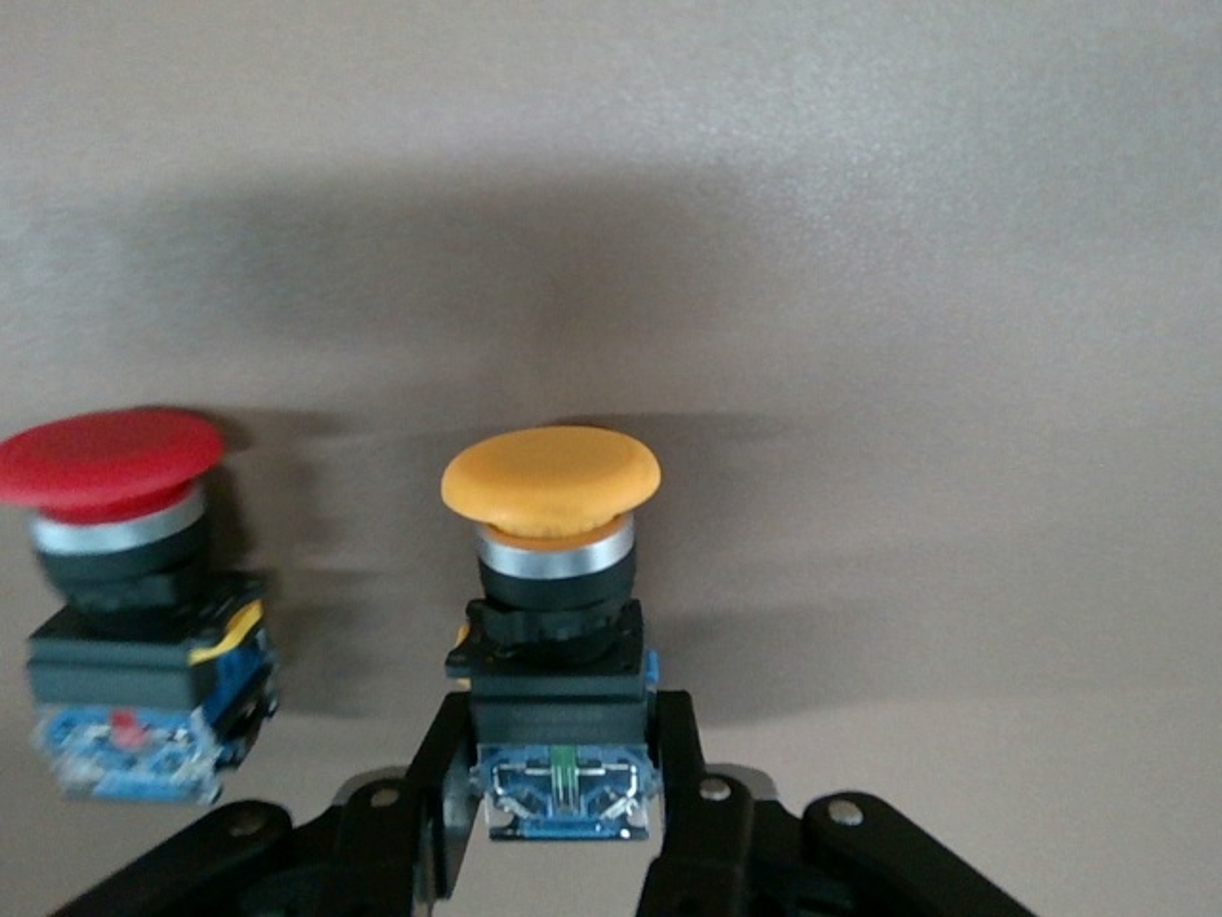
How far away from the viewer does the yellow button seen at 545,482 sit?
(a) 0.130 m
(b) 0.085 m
(a)
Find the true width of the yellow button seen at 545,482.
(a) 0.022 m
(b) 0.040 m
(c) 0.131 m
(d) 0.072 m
(b)
